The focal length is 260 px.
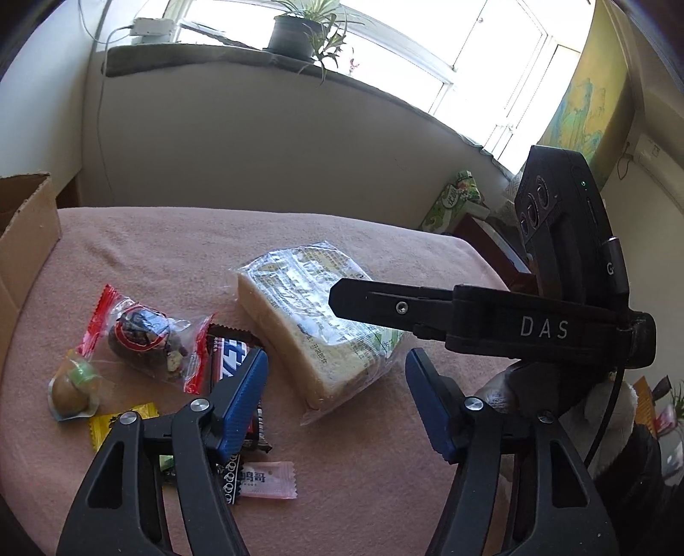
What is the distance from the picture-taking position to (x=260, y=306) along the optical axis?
15.8 cm

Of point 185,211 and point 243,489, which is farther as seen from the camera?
point 185,211

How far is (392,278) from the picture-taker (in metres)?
0.27

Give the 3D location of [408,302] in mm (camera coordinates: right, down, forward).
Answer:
(27, 7, 97)

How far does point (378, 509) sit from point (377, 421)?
0.197ft

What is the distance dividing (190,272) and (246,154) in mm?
511

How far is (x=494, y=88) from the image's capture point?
126.2cm

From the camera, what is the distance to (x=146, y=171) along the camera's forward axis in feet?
1.57

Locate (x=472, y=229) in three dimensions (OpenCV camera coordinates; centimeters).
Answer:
(48.5, -19.9, 84.3)

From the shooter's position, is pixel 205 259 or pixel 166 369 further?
pixel 205 259

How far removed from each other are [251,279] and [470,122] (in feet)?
6.72

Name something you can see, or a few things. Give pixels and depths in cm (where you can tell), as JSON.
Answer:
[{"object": "red-ended clear snack packet", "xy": [145, 342]}, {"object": "plant pot", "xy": [295, 38]}, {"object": "pink cloth", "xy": [170, 248], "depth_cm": 18.9}, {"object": "open cardboard box", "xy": [25, 239]}, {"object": "green carton", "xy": [452, 205], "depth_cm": 86.3}, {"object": "dark chocolate bar", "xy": [233, 355], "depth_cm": 13.5}]

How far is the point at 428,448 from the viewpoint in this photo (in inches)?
5.80

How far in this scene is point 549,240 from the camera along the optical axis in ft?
0.33

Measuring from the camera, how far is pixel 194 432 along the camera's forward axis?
61 mm

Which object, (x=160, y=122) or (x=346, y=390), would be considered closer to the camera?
(x=346, y=390)

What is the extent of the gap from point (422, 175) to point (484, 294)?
87.1 cm

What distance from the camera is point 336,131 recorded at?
0.61 metres
